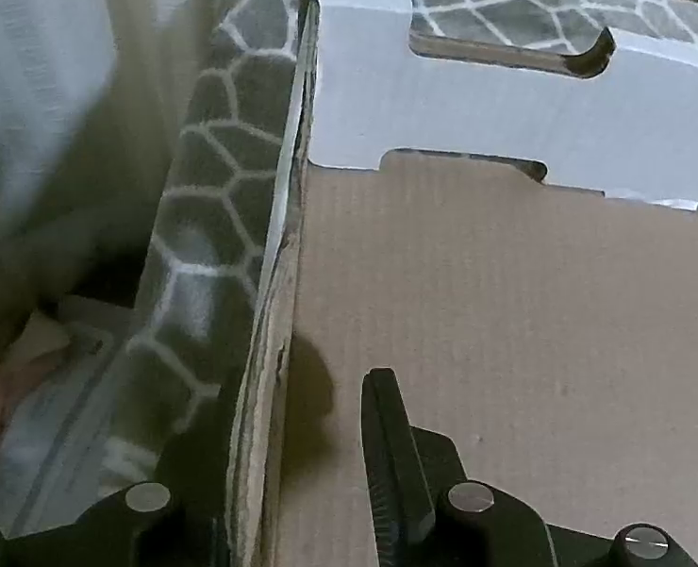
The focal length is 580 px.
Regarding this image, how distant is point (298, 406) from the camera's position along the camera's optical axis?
0.481 feet

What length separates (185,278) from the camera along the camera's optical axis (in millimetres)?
159

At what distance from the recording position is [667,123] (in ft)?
0.492

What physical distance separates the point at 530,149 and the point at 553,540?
118 mm

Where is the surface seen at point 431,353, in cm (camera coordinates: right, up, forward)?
(2.3, -1.9, 15.8)

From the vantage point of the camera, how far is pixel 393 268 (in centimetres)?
16.7

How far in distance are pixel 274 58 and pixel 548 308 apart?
12.5 cm

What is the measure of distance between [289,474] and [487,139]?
105mm

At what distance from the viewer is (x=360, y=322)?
0.159 meters

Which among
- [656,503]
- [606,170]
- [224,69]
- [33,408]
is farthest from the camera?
[33,408]

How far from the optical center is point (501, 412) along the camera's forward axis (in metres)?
0.154

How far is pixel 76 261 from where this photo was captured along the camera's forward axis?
444mm

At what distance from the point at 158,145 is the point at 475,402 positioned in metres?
0.323

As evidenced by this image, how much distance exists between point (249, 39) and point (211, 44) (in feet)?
0.047

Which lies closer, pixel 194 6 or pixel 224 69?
pixel 224 69

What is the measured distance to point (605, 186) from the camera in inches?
6.96

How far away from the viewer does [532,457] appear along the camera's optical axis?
0.492 ft

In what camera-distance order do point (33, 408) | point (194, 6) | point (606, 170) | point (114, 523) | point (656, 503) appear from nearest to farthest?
point (114, 523) → point (656, 503) → point (606, 170) → point (194, 6) → point (33, 408)

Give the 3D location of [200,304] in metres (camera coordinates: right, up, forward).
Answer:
(-0.041, -0.006, 0.157)

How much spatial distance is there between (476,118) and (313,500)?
108mm

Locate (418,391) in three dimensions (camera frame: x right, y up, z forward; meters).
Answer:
(0.019, -0.029, 0.154)

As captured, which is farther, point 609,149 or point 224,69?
point 224,69
